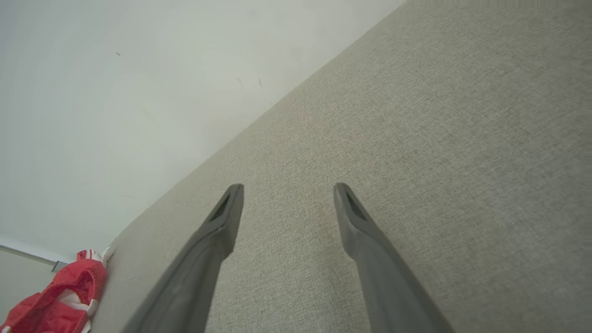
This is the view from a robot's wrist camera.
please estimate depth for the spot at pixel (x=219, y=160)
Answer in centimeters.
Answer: ~38.9cm.
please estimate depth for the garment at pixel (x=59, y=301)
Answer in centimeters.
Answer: ~36.5cm.
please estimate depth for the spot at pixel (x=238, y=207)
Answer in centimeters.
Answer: ~9.7cm.
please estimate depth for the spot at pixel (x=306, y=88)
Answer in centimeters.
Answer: ~35.3cm.
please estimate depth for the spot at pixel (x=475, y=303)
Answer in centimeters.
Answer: ~11.1cm.
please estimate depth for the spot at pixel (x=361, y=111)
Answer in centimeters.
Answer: ~22.7cm.
